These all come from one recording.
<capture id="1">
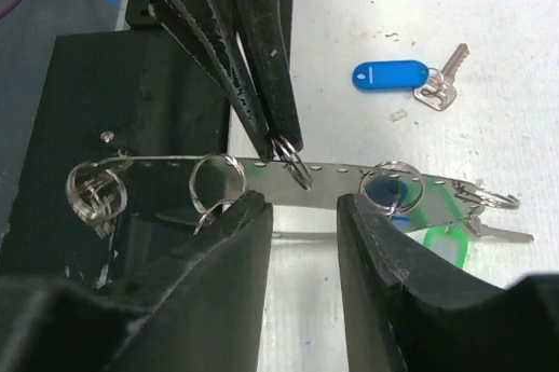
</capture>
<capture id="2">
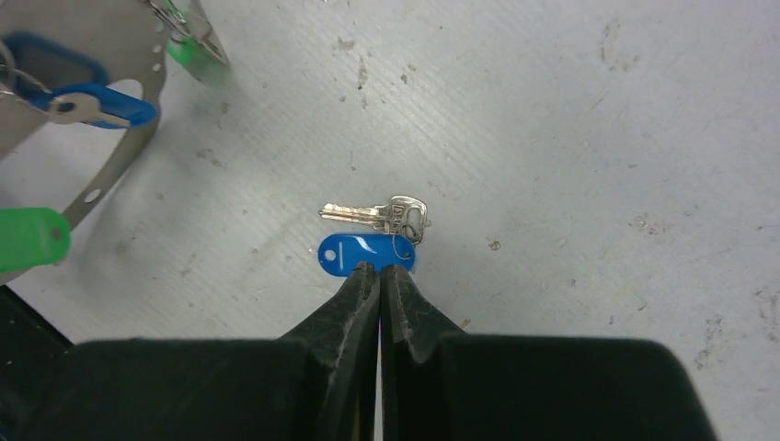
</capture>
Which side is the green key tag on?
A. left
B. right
A
